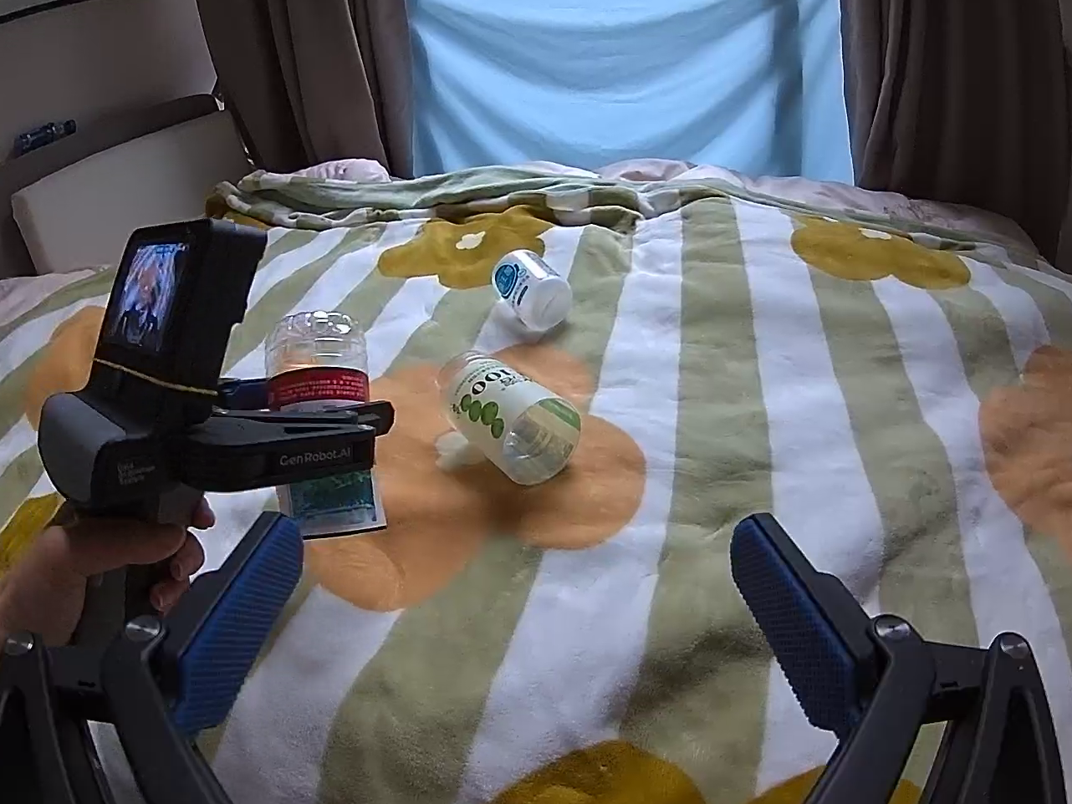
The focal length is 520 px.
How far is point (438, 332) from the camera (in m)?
0.548
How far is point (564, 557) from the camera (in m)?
0.289
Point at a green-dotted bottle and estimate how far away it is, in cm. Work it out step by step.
Location: (509, 415)
Endpoints: (482, 452), (528, 378)
Apparent size = √((528 - 482)² + (452 - 378)²) = 87 px
True size ≈ 5.7 cm
Distance from the camera = focal length · true size / apparent size = 520 · 5.7 / 87 = 34.1 cm
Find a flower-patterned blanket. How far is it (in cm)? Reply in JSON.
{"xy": [513, 687], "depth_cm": 21.8}
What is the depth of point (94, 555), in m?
0.131
